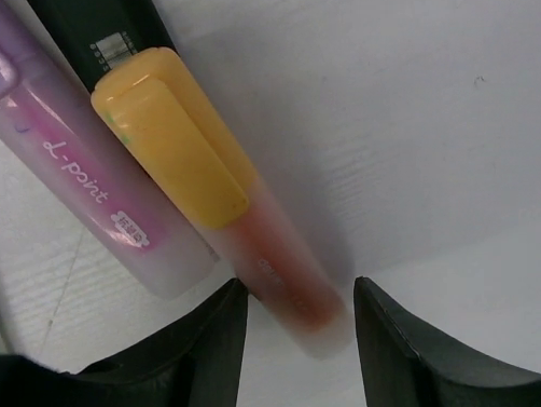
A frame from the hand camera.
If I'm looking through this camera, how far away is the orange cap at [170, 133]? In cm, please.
~10.2 centimeters
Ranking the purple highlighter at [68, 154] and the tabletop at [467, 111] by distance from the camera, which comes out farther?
The tabletop
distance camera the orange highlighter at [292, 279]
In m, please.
~0.130 meters
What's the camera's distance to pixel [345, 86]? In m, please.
~0.132 meters
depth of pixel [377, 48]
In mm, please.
~129 millimeters
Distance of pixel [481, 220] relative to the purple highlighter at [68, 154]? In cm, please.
~14.0 centimeters
